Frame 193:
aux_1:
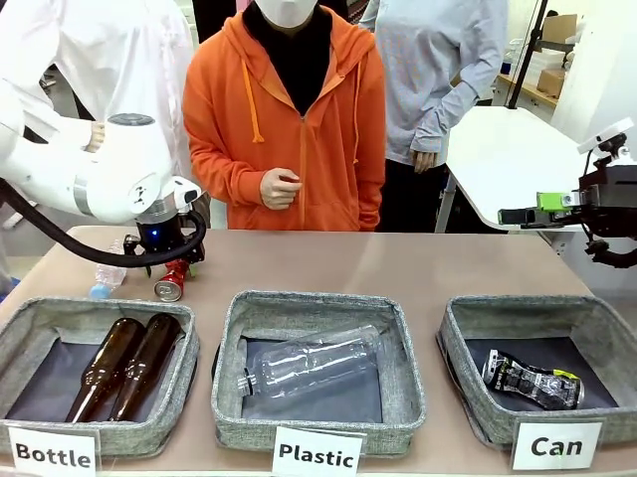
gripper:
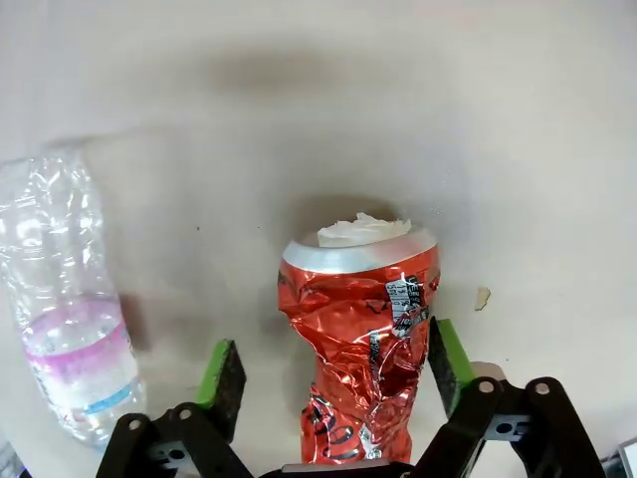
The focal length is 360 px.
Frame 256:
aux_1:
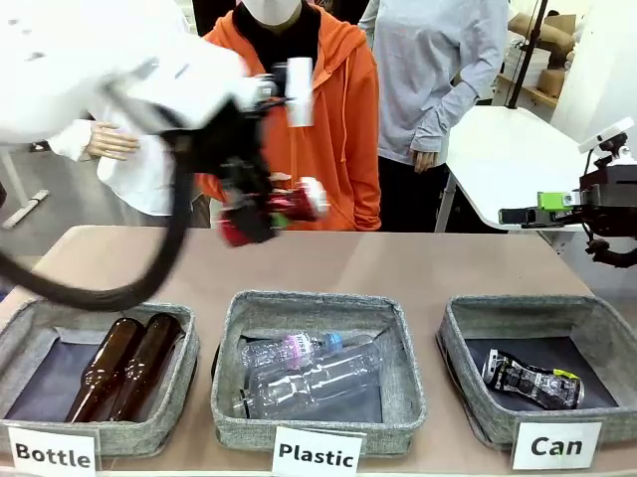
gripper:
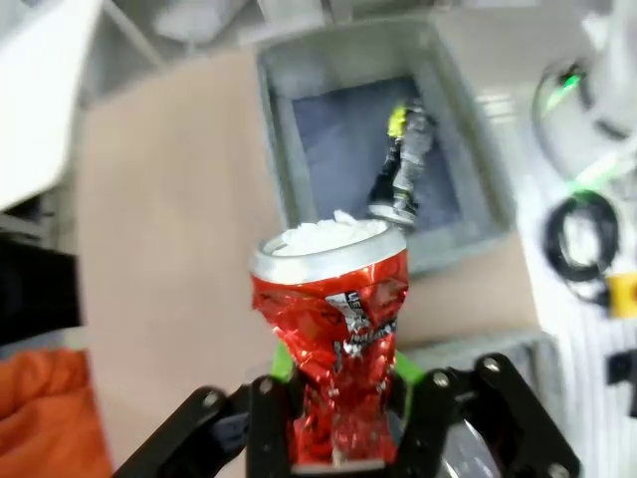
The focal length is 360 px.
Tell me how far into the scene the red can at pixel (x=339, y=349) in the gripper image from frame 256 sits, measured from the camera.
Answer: 0.109 m or so.
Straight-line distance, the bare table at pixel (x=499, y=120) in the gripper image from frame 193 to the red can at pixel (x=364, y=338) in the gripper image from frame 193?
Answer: The distance is about 0.106 m.
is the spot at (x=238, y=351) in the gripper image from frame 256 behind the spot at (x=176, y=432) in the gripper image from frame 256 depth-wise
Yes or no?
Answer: Yes
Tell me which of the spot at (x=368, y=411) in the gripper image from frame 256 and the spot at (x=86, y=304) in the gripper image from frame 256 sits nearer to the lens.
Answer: Going with the spot at (x=368, y=411) in the gripper image from frame 256.
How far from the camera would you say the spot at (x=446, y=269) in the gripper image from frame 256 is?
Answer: It's 0.389 m away.
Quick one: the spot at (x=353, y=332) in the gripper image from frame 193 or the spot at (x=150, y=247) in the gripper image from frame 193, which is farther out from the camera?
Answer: The spot at (x=150, y=247) in the gripper image from frame 193, it's more distant.
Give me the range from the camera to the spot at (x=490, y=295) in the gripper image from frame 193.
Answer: The camera is 0.158 m from the spot at (x=490, y=295) in the gripper image from frame 193.
